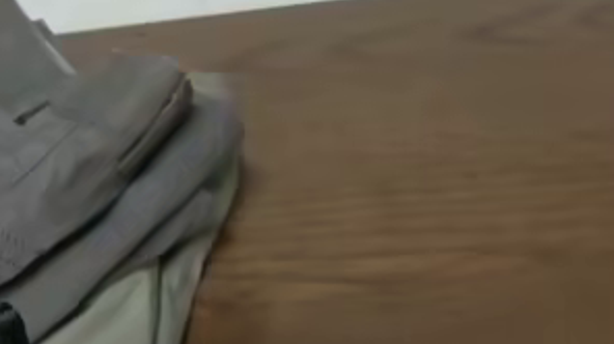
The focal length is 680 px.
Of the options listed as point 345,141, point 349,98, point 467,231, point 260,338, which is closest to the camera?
point 260,338

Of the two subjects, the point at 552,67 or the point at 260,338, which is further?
the point at 552,67

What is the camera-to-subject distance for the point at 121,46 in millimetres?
574

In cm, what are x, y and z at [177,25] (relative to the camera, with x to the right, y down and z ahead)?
(-11.5, -13.1, 59.9)

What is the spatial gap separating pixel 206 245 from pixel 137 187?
64mm

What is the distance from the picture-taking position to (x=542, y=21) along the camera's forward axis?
53.4 cm

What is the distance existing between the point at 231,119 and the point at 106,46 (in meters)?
0.282

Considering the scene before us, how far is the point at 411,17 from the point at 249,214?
26.7 cm

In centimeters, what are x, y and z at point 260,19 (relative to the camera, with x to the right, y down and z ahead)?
(-4.1, -13.5, 58.9)

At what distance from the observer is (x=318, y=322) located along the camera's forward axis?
31.8 cm

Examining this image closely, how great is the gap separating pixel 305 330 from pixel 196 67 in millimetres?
280

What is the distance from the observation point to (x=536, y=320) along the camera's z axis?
0.996 ft

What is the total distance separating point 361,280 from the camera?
1.100ft

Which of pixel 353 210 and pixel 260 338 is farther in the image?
pixel 353 210

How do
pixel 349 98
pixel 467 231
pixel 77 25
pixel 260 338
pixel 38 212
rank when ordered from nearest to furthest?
pixel 38 212 < pixel 260 338 < pixel 467 231 < pixel 349 98 < pixel 77 25

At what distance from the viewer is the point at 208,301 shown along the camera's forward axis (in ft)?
1.103

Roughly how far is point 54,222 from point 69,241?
0.040ft

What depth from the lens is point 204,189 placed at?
0.323 meters

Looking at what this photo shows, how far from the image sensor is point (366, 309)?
12.63 inches

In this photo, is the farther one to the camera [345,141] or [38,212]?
[345,141]

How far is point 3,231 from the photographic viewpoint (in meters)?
0.250

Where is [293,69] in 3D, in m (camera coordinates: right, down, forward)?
(-0.010, -0.079, 0.513)

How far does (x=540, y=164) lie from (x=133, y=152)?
23.3 centimetres
